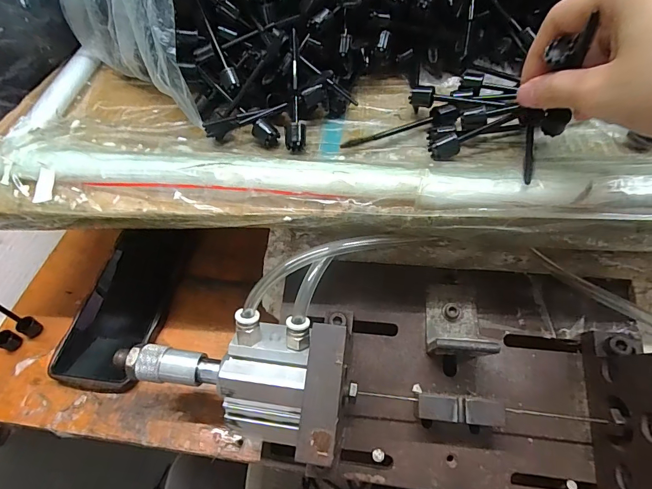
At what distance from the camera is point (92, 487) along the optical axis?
2.928ft

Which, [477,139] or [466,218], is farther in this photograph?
[477,139]

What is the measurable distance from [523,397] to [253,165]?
0.765ft

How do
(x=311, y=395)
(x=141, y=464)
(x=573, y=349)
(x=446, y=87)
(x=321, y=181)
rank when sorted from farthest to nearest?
(x=141, y=464)
(x=446, y=87)
(x=573, y=349)
(x=321, y=181)
(x=311, y=395)

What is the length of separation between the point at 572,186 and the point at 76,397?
1.275ft

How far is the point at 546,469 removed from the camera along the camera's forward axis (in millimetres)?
245

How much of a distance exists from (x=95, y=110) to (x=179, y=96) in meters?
0.113

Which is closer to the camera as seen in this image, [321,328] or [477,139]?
[321,328]

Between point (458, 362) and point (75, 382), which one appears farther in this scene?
point (75, 382)

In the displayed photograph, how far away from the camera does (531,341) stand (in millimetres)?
269

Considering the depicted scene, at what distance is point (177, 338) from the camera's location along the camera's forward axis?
34.1 centimetres

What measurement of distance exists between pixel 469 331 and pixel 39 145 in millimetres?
335

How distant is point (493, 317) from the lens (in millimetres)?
277

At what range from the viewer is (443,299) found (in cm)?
27.9

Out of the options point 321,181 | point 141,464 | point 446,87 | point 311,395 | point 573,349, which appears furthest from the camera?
point 141,464

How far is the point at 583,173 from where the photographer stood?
22.0cm

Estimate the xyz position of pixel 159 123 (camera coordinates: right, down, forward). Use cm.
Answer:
(-13.2, -9.6, 30.1)

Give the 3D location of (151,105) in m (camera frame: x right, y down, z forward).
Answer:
(-0.145, -0.116, 0.317)

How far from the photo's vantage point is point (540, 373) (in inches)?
10.33

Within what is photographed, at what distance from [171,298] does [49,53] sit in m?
0.270

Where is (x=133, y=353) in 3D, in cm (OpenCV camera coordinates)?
(-12.8, 7.2, 25.6)

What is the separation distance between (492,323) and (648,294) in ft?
0.404

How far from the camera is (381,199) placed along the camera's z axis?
22.7 centimetres
